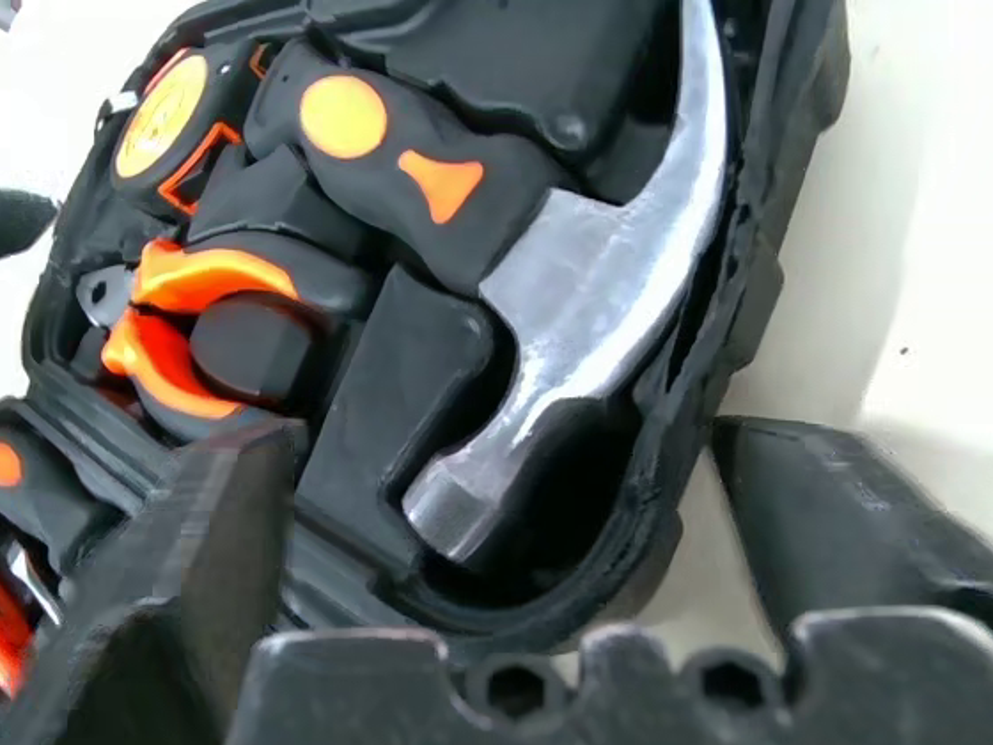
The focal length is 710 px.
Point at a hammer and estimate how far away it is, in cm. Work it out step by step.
Position in the image: (589, 288)
Opposite edges: (414, 528), (726, 92)
Apparent size = √((726 - 414)² + (528 - 92)²) = 536 px
Actual size ≈ 8.0 cm
Distance = focal length · actual size / apparent size = 710 · 8.0 / 536 = 10.6 cm
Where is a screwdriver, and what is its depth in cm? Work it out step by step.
Position in the image: (454, 190)
Opposite edges: (355, 216), (433, 99)
Apparent size = √((433 - 355)² + (216 - 99)²) = 141 px
Actual size ≈ 2.7 cm
Distance = focal length · actual size / apparent size = 710 · 2.7 / 141 = 13.6 cm
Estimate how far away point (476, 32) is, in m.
0.14
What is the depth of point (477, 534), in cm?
10.8
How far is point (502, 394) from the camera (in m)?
0.12
